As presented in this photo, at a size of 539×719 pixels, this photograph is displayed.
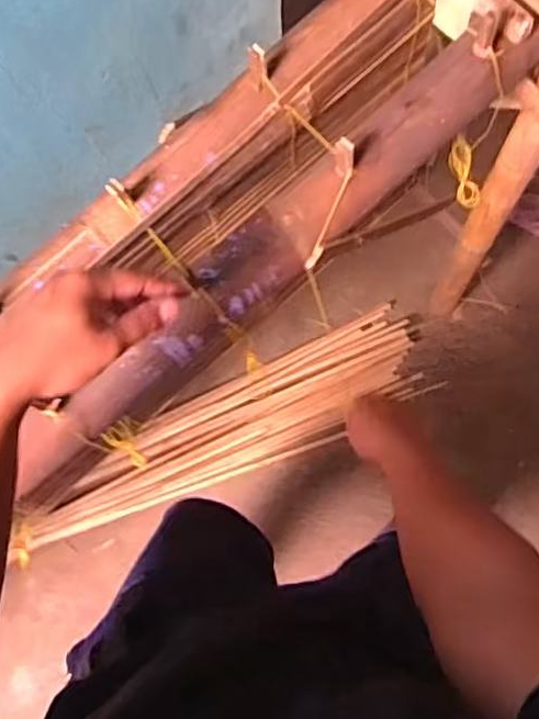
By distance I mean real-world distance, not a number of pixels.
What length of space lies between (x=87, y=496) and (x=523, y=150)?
3.639 feet

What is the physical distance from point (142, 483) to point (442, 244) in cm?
85.6

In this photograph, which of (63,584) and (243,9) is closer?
(243,9)

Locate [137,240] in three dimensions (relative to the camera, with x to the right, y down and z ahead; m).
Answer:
(-0.132, -0.119, 0.685)

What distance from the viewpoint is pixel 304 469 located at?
1.567 meters

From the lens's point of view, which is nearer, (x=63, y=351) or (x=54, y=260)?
(x=63, y=351)

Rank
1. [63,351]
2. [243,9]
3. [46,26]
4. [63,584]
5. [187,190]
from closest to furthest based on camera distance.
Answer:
[63,351] → [187,190] → [46,26] → [243,9] → [63,584]

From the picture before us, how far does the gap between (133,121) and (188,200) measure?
1.458 ft

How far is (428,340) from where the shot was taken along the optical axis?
1.552 metres

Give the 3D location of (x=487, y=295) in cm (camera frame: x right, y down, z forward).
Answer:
(50.5, -14.7, 158.2)

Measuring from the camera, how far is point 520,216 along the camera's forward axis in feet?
5.139

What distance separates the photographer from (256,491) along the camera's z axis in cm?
155.3

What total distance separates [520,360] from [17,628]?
1.253 m

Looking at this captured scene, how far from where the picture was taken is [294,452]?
1.559 metres

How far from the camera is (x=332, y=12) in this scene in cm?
72.3

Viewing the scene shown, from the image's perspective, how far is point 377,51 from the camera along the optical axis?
729 mm

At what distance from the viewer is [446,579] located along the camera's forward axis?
19.65 inches

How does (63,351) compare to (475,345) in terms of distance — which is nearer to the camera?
(63,351)

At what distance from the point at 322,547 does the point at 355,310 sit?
559mm

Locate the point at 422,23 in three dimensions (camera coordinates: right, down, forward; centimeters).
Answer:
(16.3, -36.0, 73.6)

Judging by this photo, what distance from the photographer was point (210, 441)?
1.539 metres

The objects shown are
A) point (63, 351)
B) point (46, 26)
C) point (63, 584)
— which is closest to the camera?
point (63, 351)

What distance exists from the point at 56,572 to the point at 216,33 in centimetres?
111.4
